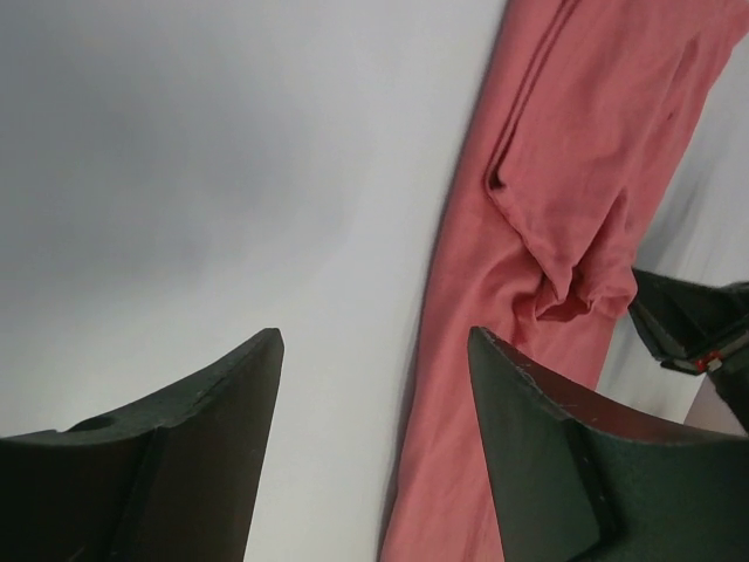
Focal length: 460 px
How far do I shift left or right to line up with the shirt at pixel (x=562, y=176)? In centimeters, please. right by 11.7 cm
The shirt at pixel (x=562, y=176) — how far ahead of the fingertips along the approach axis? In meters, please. 0.148 m
